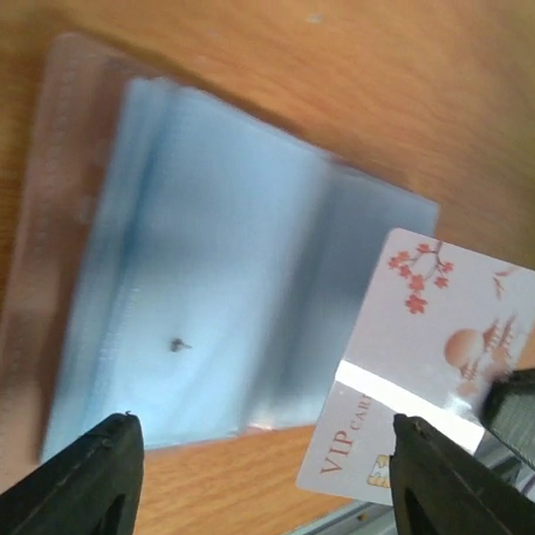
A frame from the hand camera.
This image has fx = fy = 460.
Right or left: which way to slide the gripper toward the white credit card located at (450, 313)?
right

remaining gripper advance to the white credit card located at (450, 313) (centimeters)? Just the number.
4

